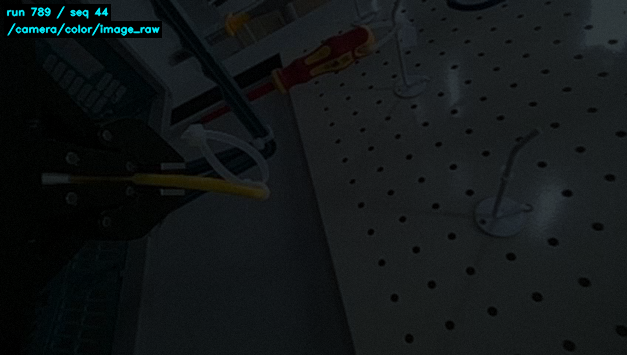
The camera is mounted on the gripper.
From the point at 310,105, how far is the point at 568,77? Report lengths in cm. About 25.8 centimeters
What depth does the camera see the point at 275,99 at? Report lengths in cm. About 48.9 centimeters
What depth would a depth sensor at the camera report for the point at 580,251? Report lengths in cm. About 20.8 centimeters
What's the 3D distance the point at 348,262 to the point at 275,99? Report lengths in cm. About 30.6 centimeters
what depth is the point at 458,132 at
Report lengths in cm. About 29.3 centimeters
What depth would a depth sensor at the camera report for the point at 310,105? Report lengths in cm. About 39.9 centimeters
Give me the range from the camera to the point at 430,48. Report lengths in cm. About 36.9 centimeters
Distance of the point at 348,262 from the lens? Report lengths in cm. About 26.7 centimeters
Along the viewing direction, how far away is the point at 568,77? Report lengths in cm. About 28.0 centimeters
